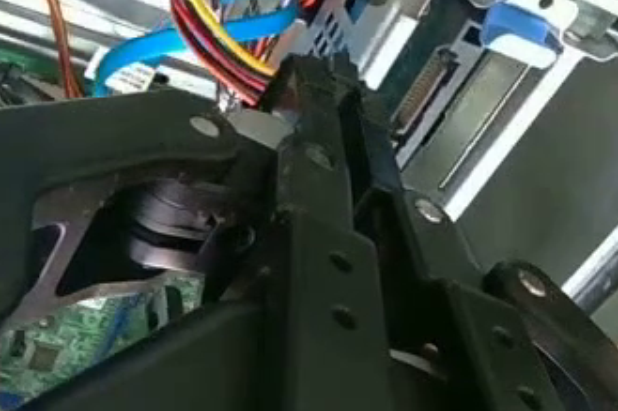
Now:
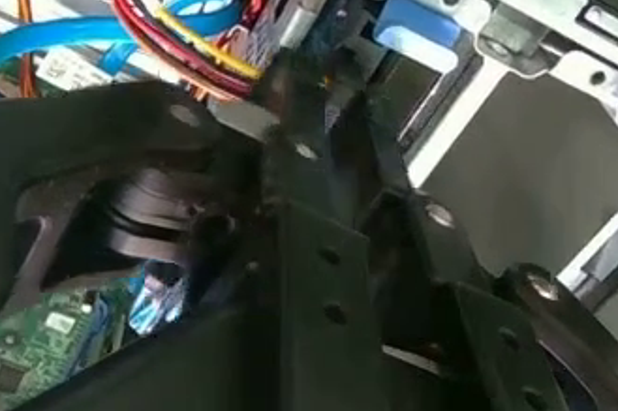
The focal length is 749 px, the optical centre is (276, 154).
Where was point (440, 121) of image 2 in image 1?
[523, 102]
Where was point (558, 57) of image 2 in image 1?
out of view
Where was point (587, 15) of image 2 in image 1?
out of view
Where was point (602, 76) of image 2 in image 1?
out of view
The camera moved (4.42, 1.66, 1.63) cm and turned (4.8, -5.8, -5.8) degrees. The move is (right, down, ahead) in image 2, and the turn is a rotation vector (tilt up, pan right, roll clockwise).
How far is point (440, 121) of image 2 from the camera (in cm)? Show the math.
In image 1: (523, 102)
Lens distortion: small
Without the rotation = (523, 102) rotated by (-4.8, 5.8, 5.8) degrees = (611, 194)
Shift in x = 611 - 440 = 171 px
Pixels from centre = 611 - 276 = 335 px
Depth = (focal length * move right - pixels from centre * move ahead) / shift = (749 * 4.42 - 335 * 1.63) / 171 = (3310.58 - 546.05) / 171 = 2764.53 / 171 = 16.2 cm
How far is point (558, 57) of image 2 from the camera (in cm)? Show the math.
In image 1: out of view, so can't triangulate
Depth by eye: about 14.9 cm
